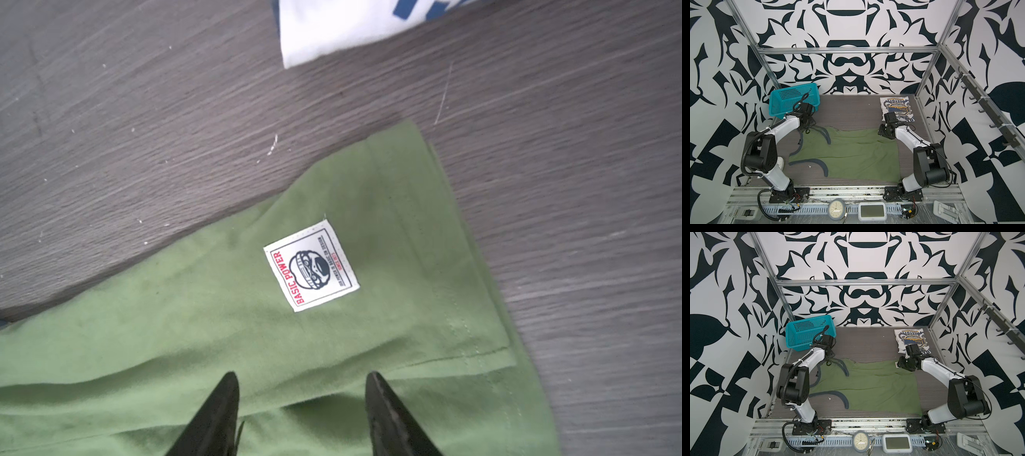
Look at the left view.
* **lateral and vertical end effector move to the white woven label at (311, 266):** 3 millimeters to the right, 6 millimeters up
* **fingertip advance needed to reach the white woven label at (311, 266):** 61 millimeters
